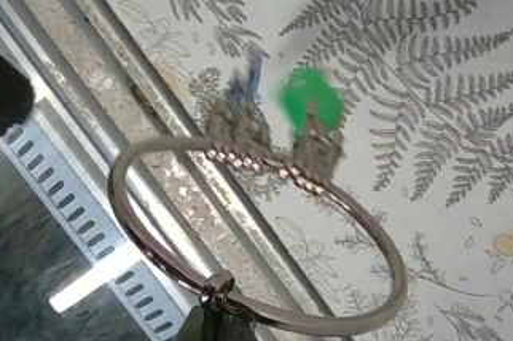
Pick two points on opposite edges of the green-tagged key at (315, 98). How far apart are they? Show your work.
Real size ≈ 2.8 cm
Endpoints: (286, 113), (333, 90)
Size in pixels = √((333 - 286)² + (113 - 90)²) = 52 px
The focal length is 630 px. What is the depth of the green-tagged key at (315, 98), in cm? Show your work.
Distance from the camera = focal length · real size / size in pixels = 630 · 2.8 / 52 = 33.9 cm
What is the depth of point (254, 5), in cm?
31.7
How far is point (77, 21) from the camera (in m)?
0.362
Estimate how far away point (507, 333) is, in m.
0.342
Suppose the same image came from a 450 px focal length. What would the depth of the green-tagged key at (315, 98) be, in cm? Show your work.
Distance from the camera = focal length · real size / size in pixels = 450 · 2.8 / 52 = 24.2 cm
